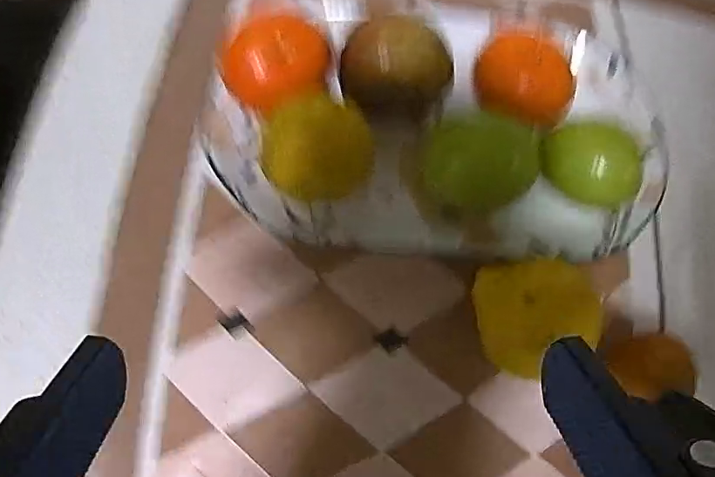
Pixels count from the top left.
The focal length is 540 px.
Teleop here, how wide is the lemon at [315, 147] so I can set the jaws in centimetres? 5.6cm.
Determine whether the brown-green fruit at [397, 64] is narrower than 12cm. Yes.
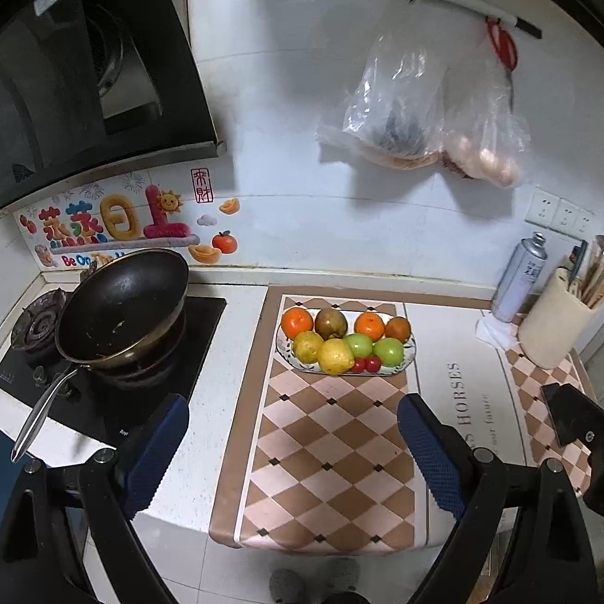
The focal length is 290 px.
Teleop here, how wide is the large yellow fruit at [334, 355] so I can set the jaws in centimetres? 5.7cm.
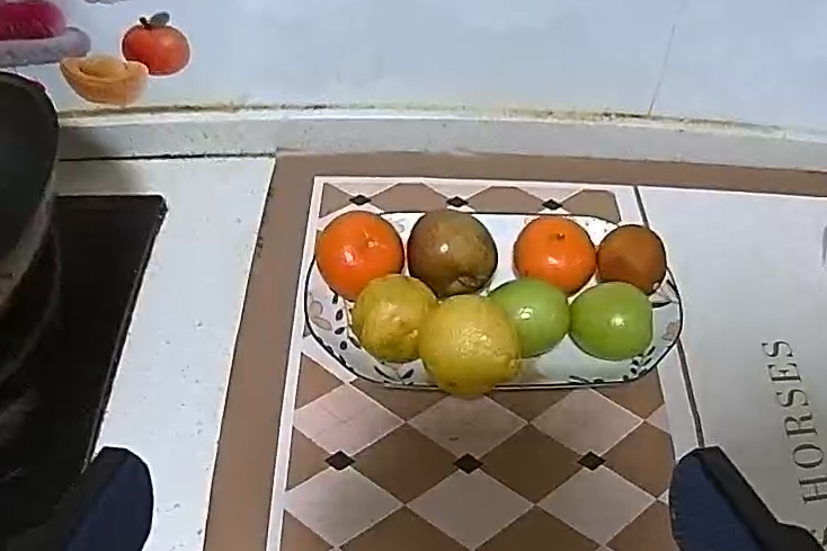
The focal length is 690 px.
Teleop here, how wide is the big lemon at [468, 344] so I can set the jaws in centimetres? 5.8cm.
